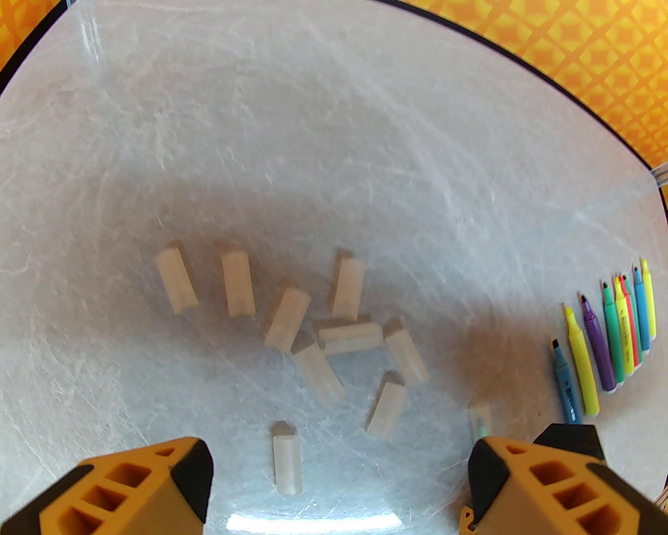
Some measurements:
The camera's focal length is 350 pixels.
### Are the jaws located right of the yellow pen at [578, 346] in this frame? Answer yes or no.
no

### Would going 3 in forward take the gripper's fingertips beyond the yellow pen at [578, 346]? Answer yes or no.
no

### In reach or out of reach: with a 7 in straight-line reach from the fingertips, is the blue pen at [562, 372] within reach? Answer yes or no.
no

